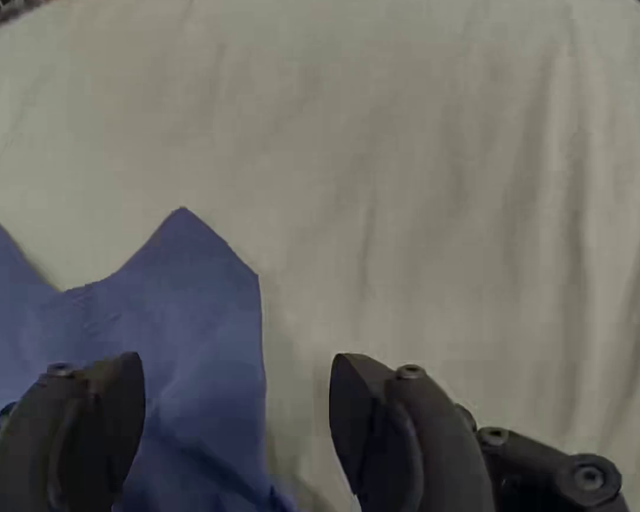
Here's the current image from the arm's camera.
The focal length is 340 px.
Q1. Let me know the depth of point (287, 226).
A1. ~18.5 centimeters

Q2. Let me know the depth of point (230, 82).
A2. ~23.7 centimeters

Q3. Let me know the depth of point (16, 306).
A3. ~16.4 centimeters

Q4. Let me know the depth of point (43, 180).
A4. ~20.5 centimeters

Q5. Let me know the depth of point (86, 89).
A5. ~25.0 centimeters

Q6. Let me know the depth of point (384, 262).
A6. ~17.6 centimeters

